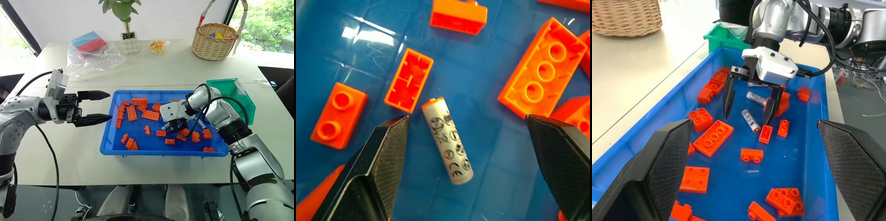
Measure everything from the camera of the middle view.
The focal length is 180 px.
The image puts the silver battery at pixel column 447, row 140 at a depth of 0.103 meters.
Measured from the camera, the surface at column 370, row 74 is 0.109 meters away.
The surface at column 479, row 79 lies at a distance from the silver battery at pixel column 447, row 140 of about 0.049 meters.
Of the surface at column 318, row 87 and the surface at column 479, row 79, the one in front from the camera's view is the surface at column 318, row 87.
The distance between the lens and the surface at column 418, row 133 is 0.113 meters.
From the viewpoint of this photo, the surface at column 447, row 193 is 0.115 meters away.
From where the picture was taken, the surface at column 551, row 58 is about 0.120 meters away.
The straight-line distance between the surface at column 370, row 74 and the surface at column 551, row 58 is 0.117 meters.
